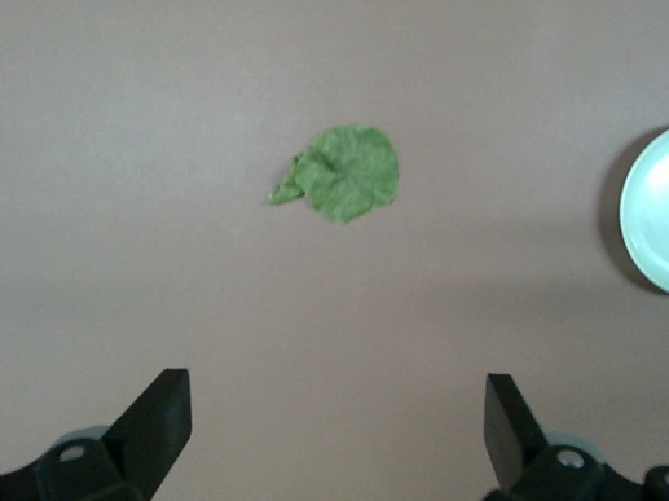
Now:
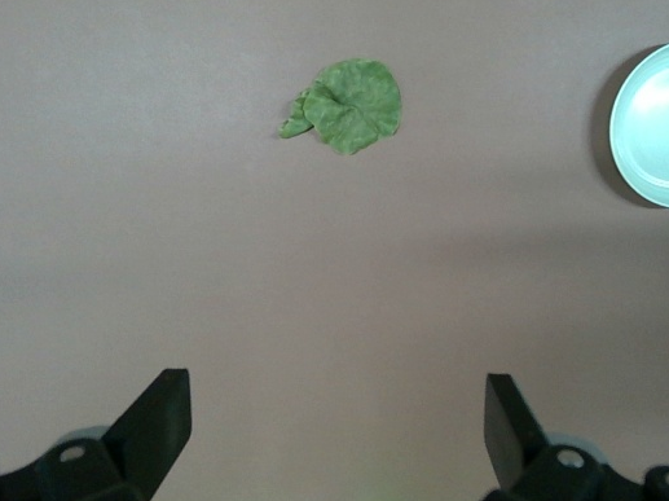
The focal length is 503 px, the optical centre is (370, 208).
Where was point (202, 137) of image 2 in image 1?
[188, 198]
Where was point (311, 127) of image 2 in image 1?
[302, 193]
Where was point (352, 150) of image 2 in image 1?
[344, 219]
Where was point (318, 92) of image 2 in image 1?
[312, 157]
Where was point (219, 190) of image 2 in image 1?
[201, 254]
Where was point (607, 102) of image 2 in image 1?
[618, 179]
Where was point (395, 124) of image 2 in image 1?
[391, 194]
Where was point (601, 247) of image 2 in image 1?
[609, 335]
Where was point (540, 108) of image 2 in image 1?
[545, 183]
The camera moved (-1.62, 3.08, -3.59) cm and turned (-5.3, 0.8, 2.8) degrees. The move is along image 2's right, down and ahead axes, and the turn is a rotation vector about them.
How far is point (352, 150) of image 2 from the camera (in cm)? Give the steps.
Match in image 1: (344, 219)
Lens distortion: small
Corrected for the turn = (344, 219) rotated by (5.3, -0.8, -2.8) degrees = (336, 174)
Shift in y = 174 − 150 = 24 px
Pixels from centre = 174 − 208 = -34 px
Depth = (focal length × move down − pixels from centre × move ahead) / shift = (503 × 3.08 − (-34) × (-3.59)) / 24 = (1549.24 − 122.06) / 24 = 1427.18 / 24 = 59.5 cm
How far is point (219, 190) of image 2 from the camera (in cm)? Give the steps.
Match in image 1: (201, 254)
Lens distortion: small
Corrected for the turn = (201, 254) rotated by (5.3, -0.8, -2.8) degrees = (195, 216)
Shift in y = 216 − 190 = 26 px
Pixels from centre = 216 − 208 = 8 px
Depth = (focal length × move down − pixels from centre × move ahead) / shift = (503 × 3.08 − 8 × (-3.59)) / 26 = (1549.24 − (-28.72)) / 26 = 1577.96 / 26 = 60.7 cm
